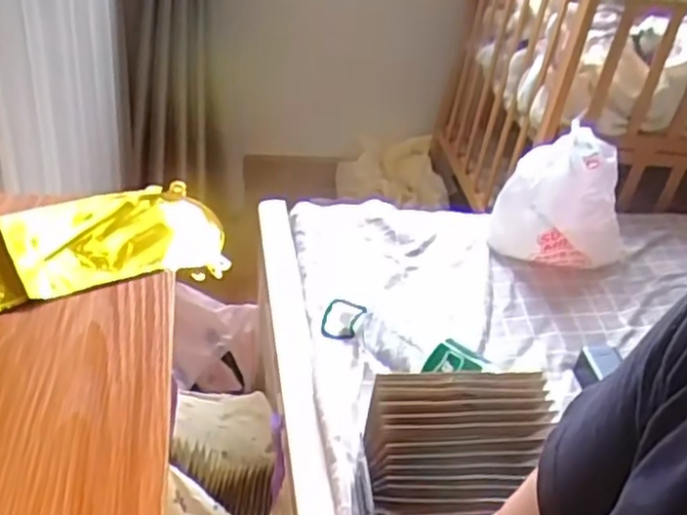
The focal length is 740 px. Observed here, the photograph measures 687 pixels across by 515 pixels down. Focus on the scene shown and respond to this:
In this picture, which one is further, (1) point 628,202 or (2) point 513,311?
(1) point 628,202

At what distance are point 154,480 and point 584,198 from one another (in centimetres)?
98.7

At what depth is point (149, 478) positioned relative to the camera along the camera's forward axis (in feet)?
1.489

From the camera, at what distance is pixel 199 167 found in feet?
7.408

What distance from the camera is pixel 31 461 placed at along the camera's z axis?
44.8 centimetres

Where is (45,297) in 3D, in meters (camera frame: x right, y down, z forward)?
(-0.234, 0.031, 0.578)

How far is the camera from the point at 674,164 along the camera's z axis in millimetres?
1450

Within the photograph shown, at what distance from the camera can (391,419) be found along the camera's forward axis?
0.762m

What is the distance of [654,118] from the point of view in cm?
139.1

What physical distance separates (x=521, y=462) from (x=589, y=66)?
86.5cm

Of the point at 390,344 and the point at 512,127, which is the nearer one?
the point at 390,344

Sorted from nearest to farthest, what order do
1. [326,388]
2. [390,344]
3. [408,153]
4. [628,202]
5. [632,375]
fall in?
[632,375] < [326,388] < [390,344] < [628,202] < [408,153]

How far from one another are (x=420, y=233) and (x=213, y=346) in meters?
0.492

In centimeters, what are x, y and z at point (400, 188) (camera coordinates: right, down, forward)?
(16.7, -20.2, 219.0)

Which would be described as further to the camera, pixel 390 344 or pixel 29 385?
pixel 390 344

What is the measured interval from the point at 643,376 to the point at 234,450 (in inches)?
40.80

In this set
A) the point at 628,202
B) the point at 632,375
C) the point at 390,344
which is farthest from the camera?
the point at 628,202

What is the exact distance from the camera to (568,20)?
133.4 centimetres

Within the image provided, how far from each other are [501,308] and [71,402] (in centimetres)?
80.2

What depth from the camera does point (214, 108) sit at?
2.162 meters

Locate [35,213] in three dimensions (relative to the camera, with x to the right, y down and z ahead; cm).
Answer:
(-27.5, -4.0, 65.8)

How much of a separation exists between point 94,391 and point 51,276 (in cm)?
14.2

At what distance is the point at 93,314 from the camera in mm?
557
